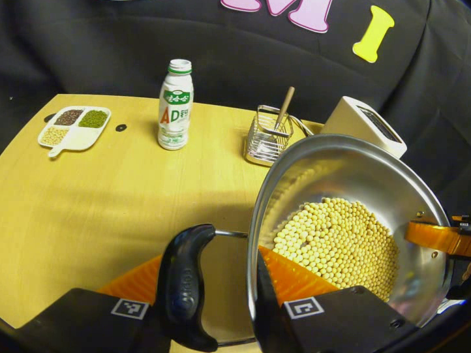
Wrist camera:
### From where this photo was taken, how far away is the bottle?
Close to 14.1 inches.

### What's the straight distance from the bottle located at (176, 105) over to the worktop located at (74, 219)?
My estimate is 11.4 inches.

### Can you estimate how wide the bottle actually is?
Close to 2.4 inches.

